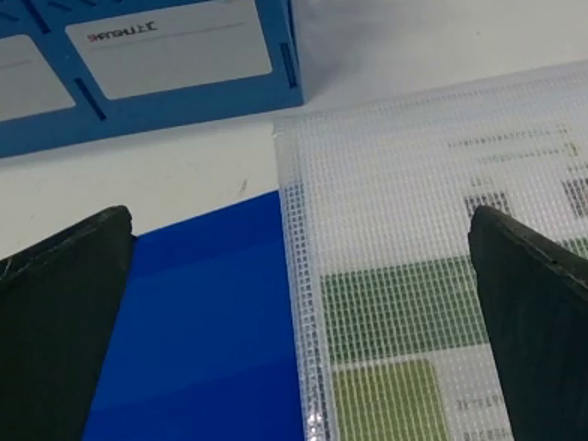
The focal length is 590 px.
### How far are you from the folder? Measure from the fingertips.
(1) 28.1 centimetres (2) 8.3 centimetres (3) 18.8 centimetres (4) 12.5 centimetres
(4) 12.5 centimetres

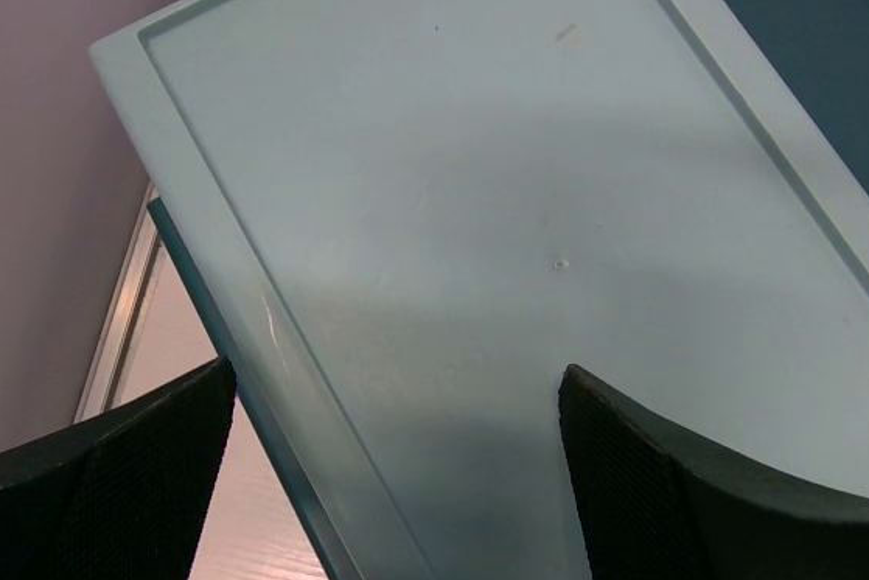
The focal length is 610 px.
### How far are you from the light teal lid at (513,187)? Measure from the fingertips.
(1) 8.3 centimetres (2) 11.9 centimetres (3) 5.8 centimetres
(3) 5.8 centimetres

